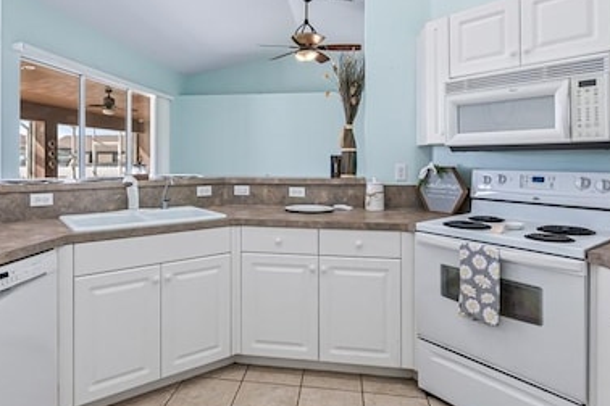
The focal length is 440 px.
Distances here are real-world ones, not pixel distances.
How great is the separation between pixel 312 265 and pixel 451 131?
3.41 feet

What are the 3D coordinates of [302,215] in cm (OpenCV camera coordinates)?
(-2, 6, 254)

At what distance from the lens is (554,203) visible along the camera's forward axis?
2316mm

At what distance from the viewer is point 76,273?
193cm

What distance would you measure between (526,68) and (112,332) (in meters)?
2.28

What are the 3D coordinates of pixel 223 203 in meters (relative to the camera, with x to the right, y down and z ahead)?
(-0.57, -0.01, 3.03)

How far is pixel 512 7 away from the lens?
2132mm

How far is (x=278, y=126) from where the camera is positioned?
23.7ft

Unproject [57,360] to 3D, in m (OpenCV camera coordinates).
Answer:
(-1.06, 0.66, 1.89)

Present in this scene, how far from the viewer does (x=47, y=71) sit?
439cm

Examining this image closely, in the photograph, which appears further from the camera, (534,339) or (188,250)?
(188,250)

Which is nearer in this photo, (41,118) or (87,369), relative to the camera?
(87,369)

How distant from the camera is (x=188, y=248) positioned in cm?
228

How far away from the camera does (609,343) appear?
1.67m

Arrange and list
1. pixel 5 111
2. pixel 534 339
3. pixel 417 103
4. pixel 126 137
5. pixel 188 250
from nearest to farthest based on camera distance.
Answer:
pixel 534 339
pixel 188 250
pixel 417 103
pixel 5 111
pixel 126 137

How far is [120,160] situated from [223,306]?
443 centimetres

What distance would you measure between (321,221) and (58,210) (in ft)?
4.79

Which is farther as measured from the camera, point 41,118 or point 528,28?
point 41,118

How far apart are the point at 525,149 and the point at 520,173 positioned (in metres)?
0.13

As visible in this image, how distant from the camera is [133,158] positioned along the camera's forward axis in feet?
21.2

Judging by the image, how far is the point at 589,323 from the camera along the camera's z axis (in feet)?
5.73

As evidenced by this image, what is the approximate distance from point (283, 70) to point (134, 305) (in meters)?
6.21

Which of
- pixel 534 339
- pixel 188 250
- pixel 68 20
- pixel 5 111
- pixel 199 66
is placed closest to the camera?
pixel 534 339
